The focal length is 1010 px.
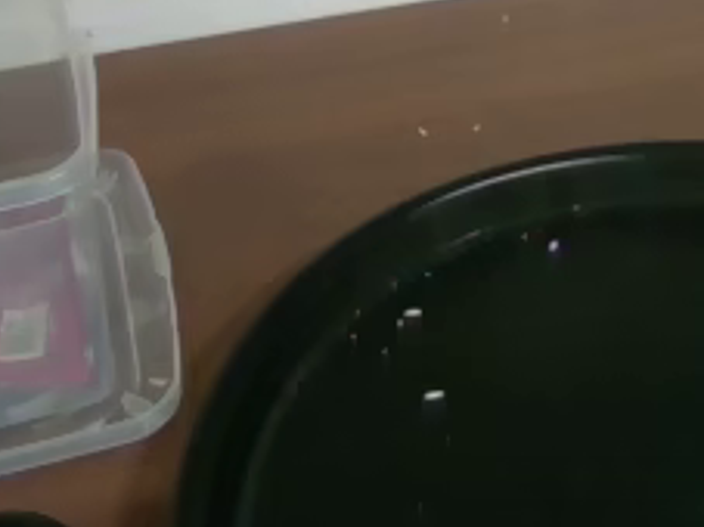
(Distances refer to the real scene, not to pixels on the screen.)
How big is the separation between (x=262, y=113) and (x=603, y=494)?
11.38 inches

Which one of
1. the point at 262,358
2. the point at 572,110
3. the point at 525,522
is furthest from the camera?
the point at 572,110

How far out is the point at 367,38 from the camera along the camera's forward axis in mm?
596

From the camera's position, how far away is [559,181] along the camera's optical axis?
423 mm

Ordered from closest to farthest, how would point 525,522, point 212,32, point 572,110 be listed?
1. point 525,522
2. point 572,110
3. point 212,32

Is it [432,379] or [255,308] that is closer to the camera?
[432,379]

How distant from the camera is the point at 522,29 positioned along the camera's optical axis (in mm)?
596

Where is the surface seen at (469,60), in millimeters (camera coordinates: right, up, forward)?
(66, 115, 564)

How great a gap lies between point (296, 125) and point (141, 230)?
4.59 inches

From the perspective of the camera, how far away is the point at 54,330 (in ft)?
1.041

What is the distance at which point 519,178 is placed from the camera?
1.372 ft

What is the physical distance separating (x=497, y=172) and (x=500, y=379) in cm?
10.1

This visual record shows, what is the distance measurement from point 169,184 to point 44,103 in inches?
3.36

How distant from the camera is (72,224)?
29.0 cm

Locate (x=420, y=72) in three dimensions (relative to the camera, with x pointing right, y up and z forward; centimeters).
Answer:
(3.8, 10.7, 55.7)

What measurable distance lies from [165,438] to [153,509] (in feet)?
0.098

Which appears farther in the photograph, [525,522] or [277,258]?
[277,258]

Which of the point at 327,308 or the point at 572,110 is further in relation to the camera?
the point at 572,110

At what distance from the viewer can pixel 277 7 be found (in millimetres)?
617

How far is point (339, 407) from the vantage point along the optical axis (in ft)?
1.135

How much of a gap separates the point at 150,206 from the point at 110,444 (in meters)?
0.141

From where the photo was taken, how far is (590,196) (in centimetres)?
42.7

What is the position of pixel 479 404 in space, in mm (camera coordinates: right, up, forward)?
(42, -46, 346)
